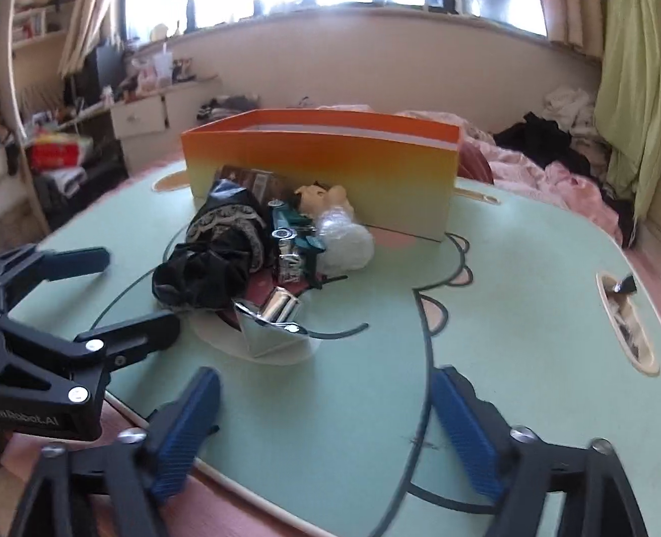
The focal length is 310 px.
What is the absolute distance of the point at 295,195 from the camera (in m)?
0.208

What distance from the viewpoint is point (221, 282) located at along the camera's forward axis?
0.474 feet

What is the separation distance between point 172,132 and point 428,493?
1.474 meters

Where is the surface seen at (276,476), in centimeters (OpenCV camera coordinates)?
(-1.9, 7.2, 9.0)

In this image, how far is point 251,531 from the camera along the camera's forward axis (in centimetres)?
7.2

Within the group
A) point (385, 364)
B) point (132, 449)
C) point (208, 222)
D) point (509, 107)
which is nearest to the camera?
point (132, 449)

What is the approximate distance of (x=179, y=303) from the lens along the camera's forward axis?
150 millimetres

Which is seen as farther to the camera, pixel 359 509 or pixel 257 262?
pixel 257 262

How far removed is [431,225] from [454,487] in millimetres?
168

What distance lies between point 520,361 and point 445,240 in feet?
0.368

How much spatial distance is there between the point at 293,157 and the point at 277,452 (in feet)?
0.622

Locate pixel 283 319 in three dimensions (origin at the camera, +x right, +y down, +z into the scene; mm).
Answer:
(-20, 21, 130)

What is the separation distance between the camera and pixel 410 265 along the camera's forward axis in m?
0.193

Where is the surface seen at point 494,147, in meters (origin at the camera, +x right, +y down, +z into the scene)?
(0.384, -0.288, 0.619)

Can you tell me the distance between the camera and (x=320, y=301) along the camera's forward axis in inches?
6.50

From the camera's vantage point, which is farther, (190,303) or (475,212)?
(475,212)

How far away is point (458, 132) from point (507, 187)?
0.279 meters

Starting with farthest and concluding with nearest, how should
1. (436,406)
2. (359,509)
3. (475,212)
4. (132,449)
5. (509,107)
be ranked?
1. (509,107)
2. (475,212)
3. (436,406)
4. (359,509)
5. (132,449)

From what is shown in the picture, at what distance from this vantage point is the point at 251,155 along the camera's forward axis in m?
0.229

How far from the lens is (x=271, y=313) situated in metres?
0.128

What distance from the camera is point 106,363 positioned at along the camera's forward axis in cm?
9.5

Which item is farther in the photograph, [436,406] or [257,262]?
[257,262]

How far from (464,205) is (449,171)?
10.2 cm
